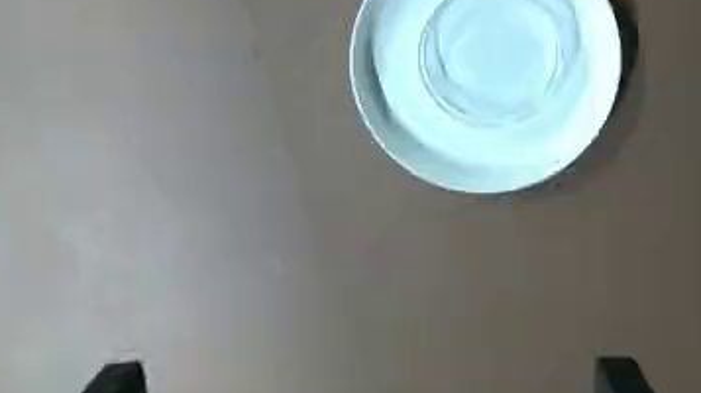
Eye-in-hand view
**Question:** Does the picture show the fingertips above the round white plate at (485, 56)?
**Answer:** No.

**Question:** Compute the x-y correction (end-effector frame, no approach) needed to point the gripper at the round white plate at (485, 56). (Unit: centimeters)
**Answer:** To line the gripper up with the round white plate, it should move 5.3 cm to the right and 4.1 cm up.

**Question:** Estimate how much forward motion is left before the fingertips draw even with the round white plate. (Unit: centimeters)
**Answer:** The approach depth from the fingertips to the round white plate is about 38.9 cm.

